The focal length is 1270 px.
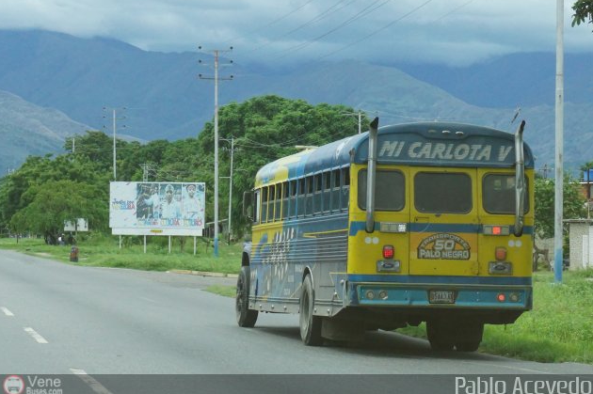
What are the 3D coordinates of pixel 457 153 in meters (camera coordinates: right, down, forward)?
(2.31, -0.62, 18.08)

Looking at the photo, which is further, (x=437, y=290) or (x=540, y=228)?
(x=540, y=228)

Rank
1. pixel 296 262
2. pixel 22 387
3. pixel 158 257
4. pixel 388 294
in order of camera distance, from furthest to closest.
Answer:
pixel 158 257 > pixel 296 262 > pixel 388 294 > pixel 22 387

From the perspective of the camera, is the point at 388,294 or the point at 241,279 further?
the point at 241,279

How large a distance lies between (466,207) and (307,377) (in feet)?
15.1

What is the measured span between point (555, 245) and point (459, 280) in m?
21.9

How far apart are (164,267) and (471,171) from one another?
44.1m

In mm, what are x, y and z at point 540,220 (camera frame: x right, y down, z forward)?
(13556, 1306, 70239)

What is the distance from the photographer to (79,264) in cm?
6613

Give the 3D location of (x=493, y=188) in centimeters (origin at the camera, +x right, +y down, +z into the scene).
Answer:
(282, -12, 1808)

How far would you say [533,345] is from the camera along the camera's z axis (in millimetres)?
18559

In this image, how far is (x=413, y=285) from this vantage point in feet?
57.4

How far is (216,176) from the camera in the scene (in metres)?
74.4

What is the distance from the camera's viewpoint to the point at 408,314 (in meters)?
18.0

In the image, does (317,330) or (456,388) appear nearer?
(456,388)

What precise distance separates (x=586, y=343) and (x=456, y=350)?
6.53ft

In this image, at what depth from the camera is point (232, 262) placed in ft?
209

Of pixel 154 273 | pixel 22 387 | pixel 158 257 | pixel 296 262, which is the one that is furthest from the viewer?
pixel 158 257

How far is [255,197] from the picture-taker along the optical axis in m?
24.9

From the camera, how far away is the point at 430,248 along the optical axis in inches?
695

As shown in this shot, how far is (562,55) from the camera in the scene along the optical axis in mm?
40464

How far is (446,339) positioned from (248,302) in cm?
557

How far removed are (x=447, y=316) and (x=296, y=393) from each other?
5634mm
